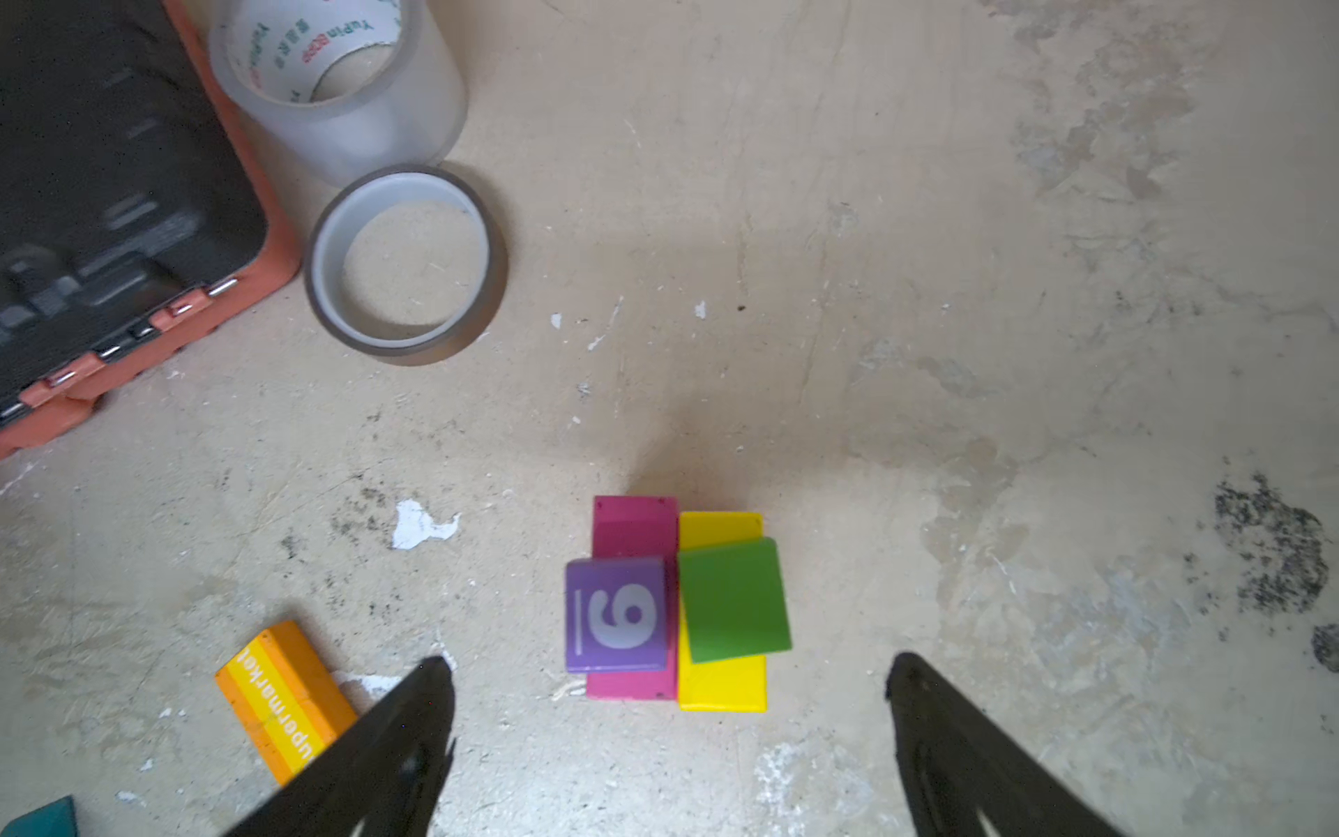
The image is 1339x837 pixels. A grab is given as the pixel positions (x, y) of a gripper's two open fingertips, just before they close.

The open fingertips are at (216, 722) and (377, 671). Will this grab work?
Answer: Yes

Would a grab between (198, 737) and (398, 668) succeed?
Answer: Yes

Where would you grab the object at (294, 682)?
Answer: [[227, 761], [362, 635]]

